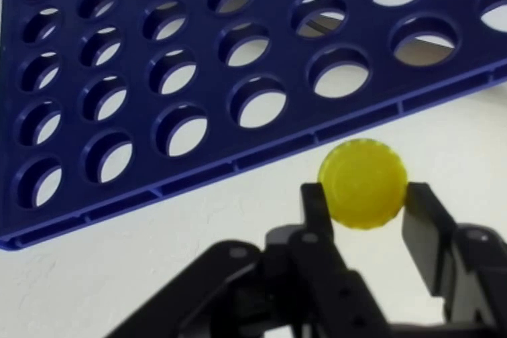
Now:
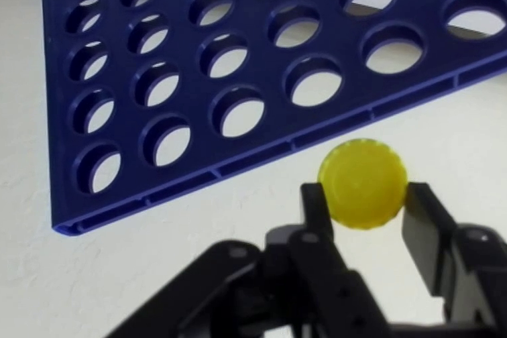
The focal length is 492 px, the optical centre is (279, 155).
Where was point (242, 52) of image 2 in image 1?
[191, 69]
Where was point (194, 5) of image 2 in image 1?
[150, 19]
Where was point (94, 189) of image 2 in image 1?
[37, 203]
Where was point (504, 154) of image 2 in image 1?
[488, 175]
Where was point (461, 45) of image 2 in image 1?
[407, 71]
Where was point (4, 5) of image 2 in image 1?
out of view
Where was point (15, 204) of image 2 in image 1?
out of view
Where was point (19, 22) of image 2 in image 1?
out of view
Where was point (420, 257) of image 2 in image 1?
on the gripper
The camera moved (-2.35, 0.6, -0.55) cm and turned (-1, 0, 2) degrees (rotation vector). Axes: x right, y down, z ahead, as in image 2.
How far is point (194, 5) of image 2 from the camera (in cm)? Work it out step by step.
Same point in image 1: (150, 19)
Lens distortion: small
Corrected for the turn = (150, 19) rotated by (1, 0, -2) degrees = (145, 14)
Parallax in x = 145 - 194 = -49 px
Pixels from centre = 145 - 279 = -134 px
Depth = (focal length * move right - pixels from centre * move ahead) / parallax = (492 * (-2.35) - (-134) * (-0.55)) / (-49) = (-1156.2 - 73.7) / (-49) = -1229.9 / (-49) = 25.1 cm
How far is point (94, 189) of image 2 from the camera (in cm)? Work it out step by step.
Same point in image 1: (37, 203)
Lens distortion: small
Corrected for the turn = (37, 203) rotated by (1, 0, -2) degrees = (39, 203)
Parallax in x = 39 - 94 = -55 px
Pixels from centre = 39 - 279 = -240 px
Depth = (focal length * move right - pixels from centre * move ahead) / parallax = (492 * (-2.35) - (-240) * (-0.55)) / (-55) = (-1156.2 - 132) / (-55) = -1288.2 / (-55) = 23.4 cm
